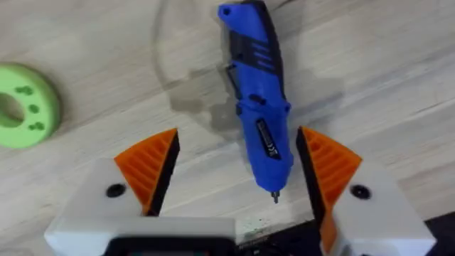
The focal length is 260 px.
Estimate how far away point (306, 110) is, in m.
0.30
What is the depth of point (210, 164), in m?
0.32
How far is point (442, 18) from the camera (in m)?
0.27
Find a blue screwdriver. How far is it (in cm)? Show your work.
Position in the image: (257, 107)
Endpoints: (236, 105), (285, 97)
Apparent size = √((285 − 236)² + (105 − 97)²) = 50 px
True size ≈ 4.9 cm
Depth = focal length × true size ÷ apparent size = 260 × 4.9 ÷ 50 = 25.5 cm
